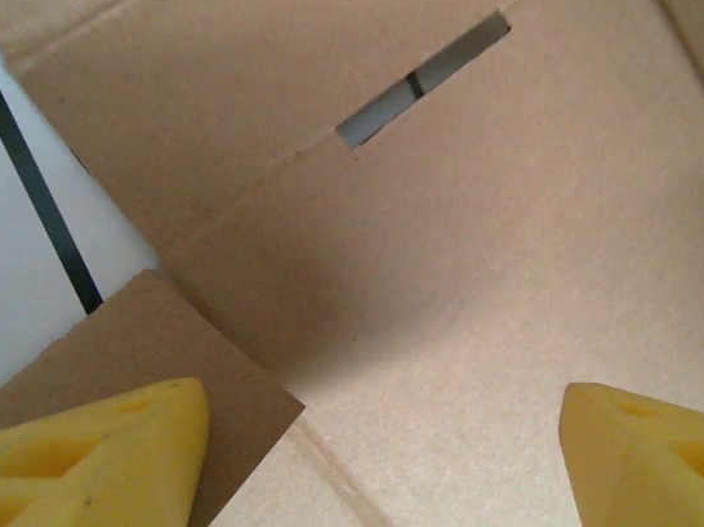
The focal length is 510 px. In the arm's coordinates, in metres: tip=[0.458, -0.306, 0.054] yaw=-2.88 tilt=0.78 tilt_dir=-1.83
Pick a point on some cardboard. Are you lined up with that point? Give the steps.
Cardboard: pixel (97, 369)
Spot straight below the gripper: (316, 383)
Offset right in the image ≈ -0.048 m
Offset up in the image ≈ 0.006 m
Image right, in the arm's axes = (cos(yaw), sin(yaw)) = (cos(-2.88), sin(-2.88)) = (-0.966, -0.259)
Image up, in the arm's axes = (-sin(yaw), cos(yaw)) = (0.259, -0.966)
Move = offset right × image right + offset up × image up = -0.048 × (-0.966, -0.259) + 0.006 × (0.259, -0.966) = (0.048, 0.007) m
Goal = tip + move = (0.458, -0.306) + (0.048, 0.007) = (0.506, -0.299) m
Length of the move = √(0.048² + 0.007²) = 0.049 m
Lined up (within 0.02 m)? 0.049 ≥ 0.02, so no
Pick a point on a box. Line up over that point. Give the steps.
Box: pixel (444, 326)
Spot straight below the gripper: (316, 383)
Offset right in the image ≈ 0.035 m
Offset up in the image ≈ 0.013 m
Image right, in the arm's axes = (cos(yaw), sin(yaw)) = (cos(-2.88), sin(-2.88)) = (-0.966, -0.259)
Image up, in the arm's axes = (-sin(yaw), cos(yaw)) = (0.259, -0.966)
Move = offset right × image right + offset up × image up = 0.035 × (-0.966, -0.259) + 0.013 × (0.259, -0.966) = (-0.030, -0.022) m
Goal = tip + move = (0.458, -0.306) + (-0.030, -0.022) = (0.428, -0.328) m
Length of the move = √((-0.030)² + (-0.022)²) = 0.037 m
Lined up already (within 0.02 m)? 0.037 ≥ 0.02, so no
